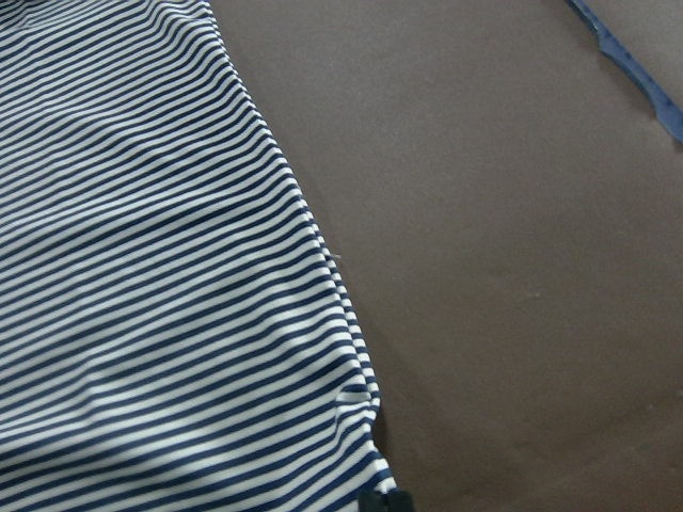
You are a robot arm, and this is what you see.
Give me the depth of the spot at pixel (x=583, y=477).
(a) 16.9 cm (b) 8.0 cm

(a)

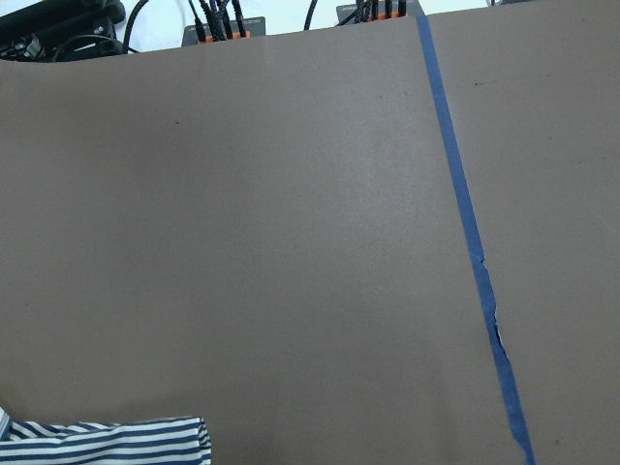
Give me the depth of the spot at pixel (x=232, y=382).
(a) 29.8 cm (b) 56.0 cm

(a)

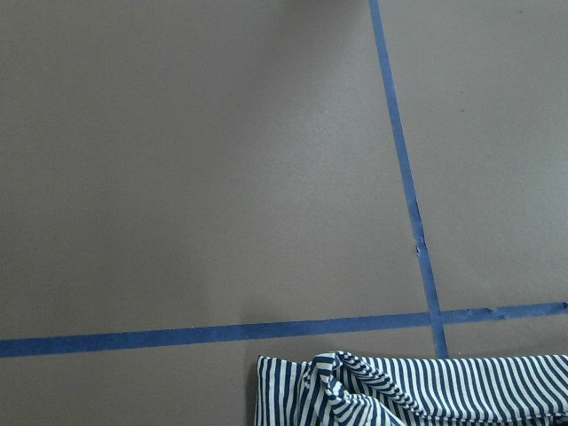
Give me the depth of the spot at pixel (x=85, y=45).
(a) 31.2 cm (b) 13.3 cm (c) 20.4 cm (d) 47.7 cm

(a)

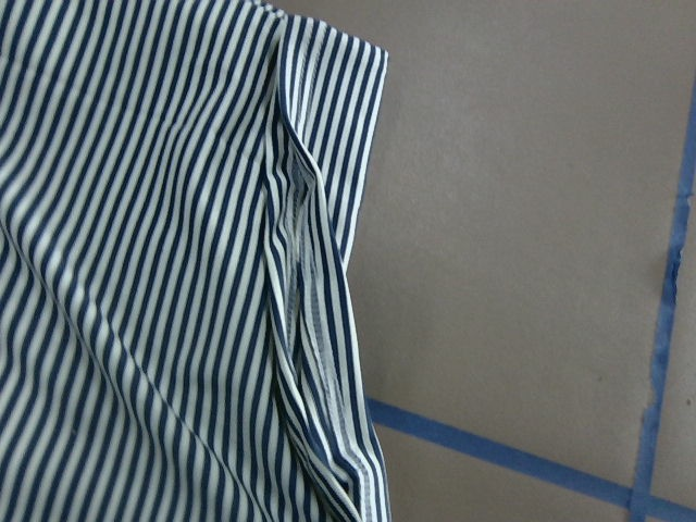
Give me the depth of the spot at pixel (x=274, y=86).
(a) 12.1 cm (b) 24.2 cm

(b)

